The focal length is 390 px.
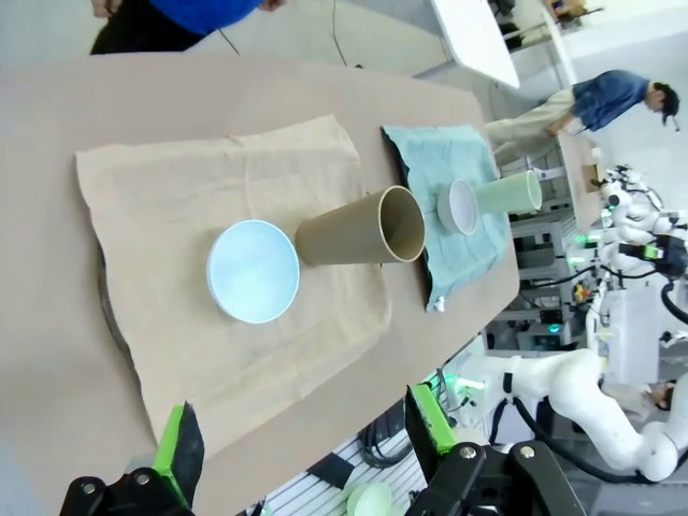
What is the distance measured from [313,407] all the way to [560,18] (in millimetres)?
4497

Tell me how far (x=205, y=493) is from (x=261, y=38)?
180.5 centimetres

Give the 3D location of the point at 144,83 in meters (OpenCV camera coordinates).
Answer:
(-0.230, -0.222, 0.398)

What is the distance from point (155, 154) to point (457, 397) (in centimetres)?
94.9

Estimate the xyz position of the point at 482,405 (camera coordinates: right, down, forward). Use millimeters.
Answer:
(415, 393, 1002)

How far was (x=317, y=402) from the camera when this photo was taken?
53.7cm

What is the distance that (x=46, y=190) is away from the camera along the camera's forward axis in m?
0.32

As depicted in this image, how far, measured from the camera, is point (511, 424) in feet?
3.73

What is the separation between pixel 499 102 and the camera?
3.57m

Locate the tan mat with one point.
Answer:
[161,237]

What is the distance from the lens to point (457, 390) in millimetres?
1010

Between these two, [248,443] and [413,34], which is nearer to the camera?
[248,443]

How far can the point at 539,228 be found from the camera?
2192 millimetres

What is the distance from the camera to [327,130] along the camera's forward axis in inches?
23.46

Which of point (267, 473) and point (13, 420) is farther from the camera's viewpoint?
point (267, 473)

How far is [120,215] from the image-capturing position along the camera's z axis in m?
0.37

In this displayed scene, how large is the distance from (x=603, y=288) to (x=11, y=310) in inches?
122.60

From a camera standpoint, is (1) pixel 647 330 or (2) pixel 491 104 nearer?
(1) pixel 647 330
